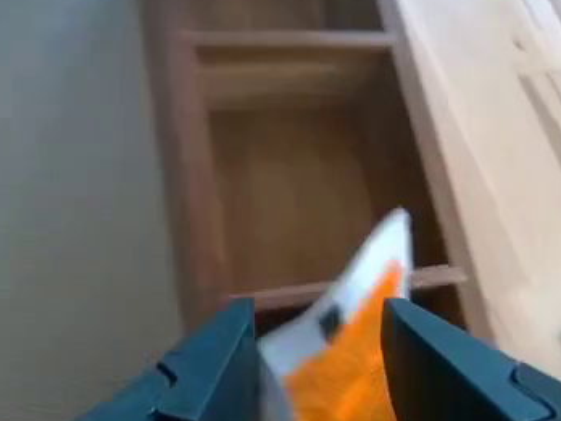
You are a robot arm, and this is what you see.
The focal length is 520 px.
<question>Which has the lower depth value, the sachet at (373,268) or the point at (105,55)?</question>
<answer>the sachet at (373,268)</answer>
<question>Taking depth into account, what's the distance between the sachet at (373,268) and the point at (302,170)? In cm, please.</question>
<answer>about 8.2 cm</answer>
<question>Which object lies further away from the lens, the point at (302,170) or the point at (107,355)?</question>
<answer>the point at (302,170)</answer>
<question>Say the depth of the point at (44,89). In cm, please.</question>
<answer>about 18.6 cm</answer>
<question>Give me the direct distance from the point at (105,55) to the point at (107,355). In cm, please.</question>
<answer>about 10.9 cm</answer>
